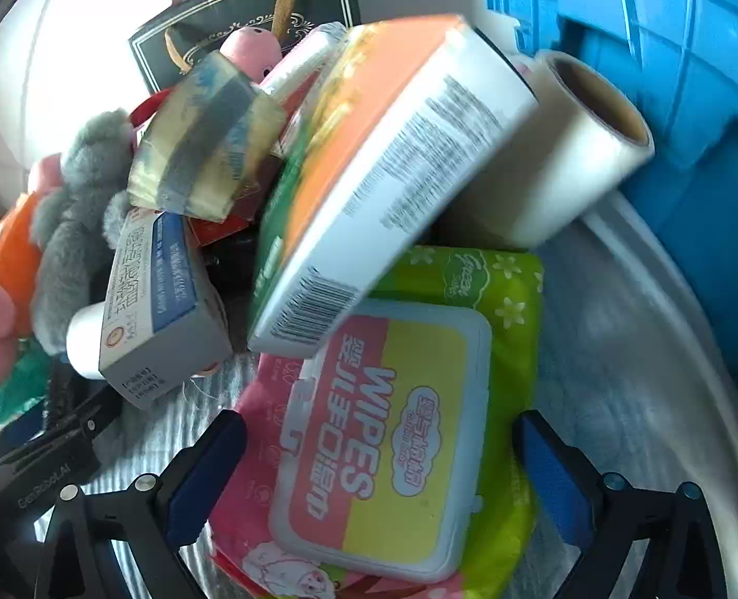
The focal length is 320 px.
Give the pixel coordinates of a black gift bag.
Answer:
(241,22)

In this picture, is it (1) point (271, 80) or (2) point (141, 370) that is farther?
(1) point (271, 80)

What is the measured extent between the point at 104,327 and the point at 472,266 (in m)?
0.130

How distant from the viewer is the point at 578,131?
2.49 inches

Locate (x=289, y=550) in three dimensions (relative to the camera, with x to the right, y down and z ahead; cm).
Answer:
(-2.6, 7.9, 7.6)

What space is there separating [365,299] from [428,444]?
5.3cm

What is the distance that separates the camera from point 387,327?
10.5 centimetres

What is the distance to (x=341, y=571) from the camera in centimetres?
7.1

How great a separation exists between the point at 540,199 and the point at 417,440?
0.274 feet

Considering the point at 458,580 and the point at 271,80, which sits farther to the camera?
the point at 271,80

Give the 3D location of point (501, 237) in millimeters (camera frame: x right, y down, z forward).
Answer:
(50, -24, 114)

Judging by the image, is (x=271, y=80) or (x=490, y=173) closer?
(x=490, y=173)

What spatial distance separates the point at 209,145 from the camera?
0.093 meters

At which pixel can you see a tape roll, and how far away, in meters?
(205,142), 0.092 meters

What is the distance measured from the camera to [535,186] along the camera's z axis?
86 millimetres

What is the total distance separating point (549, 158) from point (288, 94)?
6.01 inches

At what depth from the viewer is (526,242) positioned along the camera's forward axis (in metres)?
0.113

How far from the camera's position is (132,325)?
7.9cm

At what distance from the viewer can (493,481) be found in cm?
7.9

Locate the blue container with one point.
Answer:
[710,163]

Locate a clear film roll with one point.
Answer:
(559, 147)
